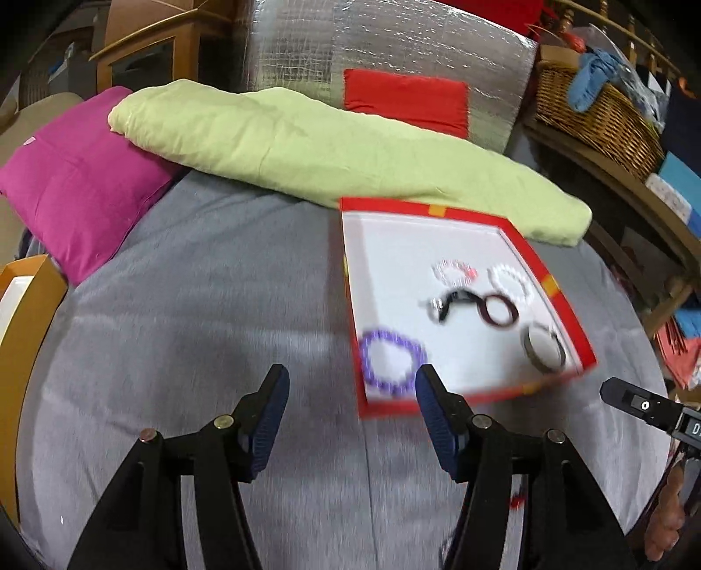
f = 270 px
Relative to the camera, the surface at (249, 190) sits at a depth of 0.35 meters.
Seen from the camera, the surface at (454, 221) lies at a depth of 0.35 meters.
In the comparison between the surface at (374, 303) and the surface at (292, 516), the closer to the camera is the surface at (292, 516).
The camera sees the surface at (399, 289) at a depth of 0.26 meters.
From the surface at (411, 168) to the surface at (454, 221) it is 0.10 meters.
